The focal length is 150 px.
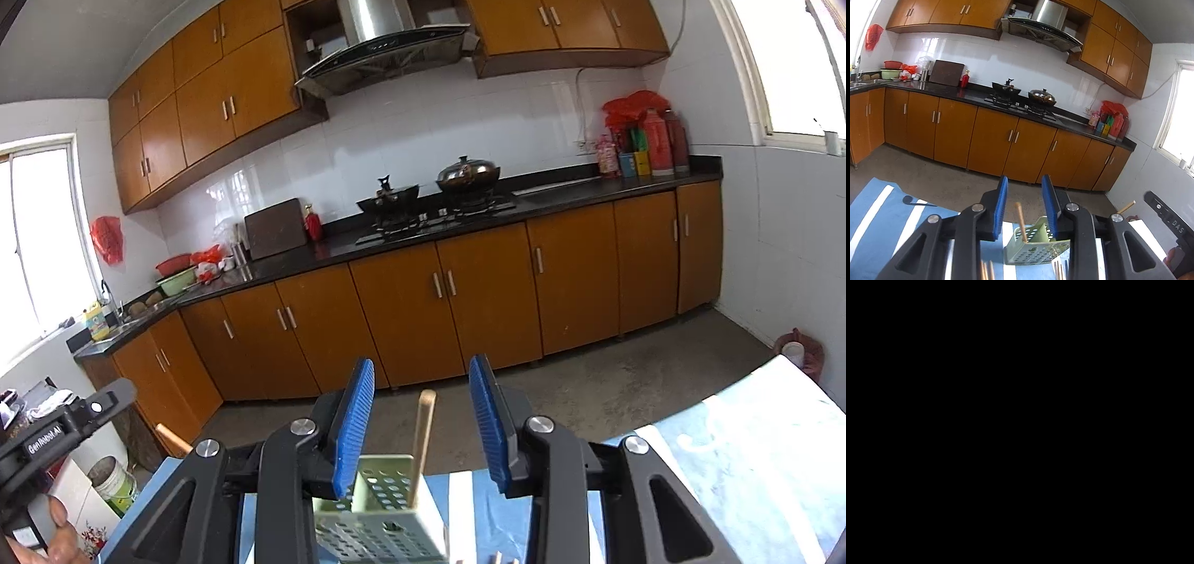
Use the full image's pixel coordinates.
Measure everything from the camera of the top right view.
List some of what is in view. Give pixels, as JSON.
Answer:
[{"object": "blue-and-white striped cloth", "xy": [874, 218]}, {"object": "round wooden chopstick", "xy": [1021, 221]}]

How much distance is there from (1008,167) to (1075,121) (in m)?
1.094

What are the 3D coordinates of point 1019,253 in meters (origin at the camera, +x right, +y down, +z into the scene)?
(-0.007, 0.229, 0.240)

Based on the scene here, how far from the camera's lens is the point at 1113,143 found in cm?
154.4

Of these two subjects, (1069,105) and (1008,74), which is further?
(1069,105)

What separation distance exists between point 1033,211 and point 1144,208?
1.338m

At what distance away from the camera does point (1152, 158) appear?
4.156 feet

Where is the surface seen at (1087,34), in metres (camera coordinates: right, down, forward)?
(0.730, -1.188, 1.248)

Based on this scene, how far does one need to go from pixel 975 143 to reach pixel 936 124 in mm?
442

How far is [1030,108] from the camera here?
1536mm

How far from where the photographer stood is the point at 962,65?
157.6 centimetres

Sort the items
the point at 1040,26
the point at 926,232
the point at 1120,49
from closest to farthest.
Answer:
the point at 926,232 < the point at 1040,26 < the point at 1120,49

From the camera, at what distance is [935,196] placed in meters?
1.080

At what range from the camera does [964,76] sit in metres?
1.587

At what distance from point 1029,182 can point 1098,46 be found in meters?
1.763

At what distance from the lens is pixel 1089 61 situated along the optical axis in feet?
4.501

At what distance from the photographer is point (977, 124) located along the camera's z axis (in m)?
1.322

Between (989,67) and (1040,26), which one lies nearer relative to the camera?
(1040,26)
